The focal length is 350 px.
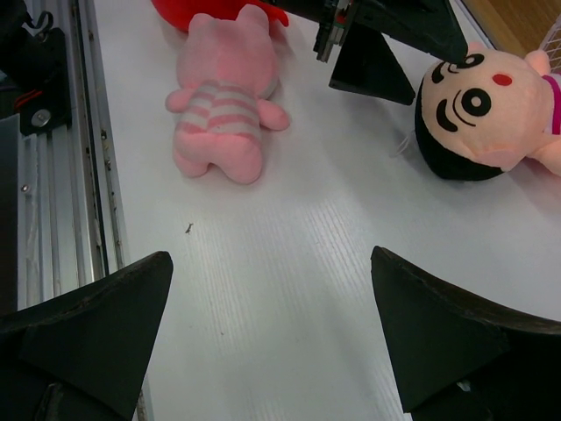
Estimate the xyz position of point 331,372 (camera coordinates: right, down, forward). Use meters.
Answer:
(0.042, 0.134, 0.289)

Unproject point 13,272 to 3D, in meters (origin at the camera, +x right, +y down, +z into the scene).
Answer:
(-0.302, 0.067, 0.385)

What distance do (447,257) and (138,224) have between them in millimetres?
315

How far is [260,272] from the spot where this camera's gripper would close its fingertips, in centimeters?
19.0

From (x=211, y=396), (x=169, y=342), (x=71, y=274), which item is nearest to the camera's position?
(x=211, y=396)

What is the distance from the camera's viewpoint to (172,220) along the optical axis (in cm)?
37.5

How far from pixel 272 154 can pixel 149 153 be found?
0.502 ft

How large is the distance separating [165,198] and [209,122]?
11.3 centimetres

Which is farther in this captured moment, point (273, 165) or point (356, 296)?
point (273, 165)

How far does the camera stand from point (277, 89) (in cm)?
42.1

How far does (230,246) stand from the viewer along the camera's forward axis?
35.1cm

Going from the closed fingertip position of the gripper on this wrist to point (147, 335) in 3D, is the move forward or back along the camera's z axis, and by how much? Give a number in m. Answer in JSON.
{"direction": "back", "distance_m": 0.026}

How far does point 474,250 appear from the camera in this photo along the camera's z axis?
1.009 feet

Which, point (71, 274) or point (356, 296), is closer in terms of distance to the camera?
point (356, 296)

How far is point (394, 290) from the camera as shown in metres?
0.118

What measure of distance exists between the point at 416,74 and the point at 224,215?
0.882 ft

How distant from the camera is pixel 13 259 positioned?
1.286 ft

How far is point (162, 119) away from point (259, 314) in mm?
274

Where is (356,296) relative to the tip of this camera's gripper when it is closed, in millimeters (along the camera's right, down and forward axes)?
(72, 55, 161)

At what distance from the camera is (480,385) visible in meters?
0.067

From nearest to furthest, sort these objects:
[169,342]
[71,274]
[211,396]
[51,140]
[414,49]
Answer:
[211,396], [169,342], [71,274], [414,49], [51,140]

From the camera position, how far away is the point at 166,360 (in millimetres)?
317

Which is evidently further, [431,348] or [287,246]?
[287,246]

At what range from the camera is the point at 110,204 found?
0.399m

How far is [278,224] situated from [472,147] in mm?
184

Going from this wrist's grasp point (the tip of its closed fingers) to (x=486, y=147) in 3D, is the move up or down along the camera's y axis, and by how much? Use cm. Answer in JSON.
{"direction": "up", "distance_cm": 7.0}

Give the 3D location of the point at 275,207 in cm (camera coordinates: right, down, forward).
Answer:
(-0.7, -0.6, 35.9)
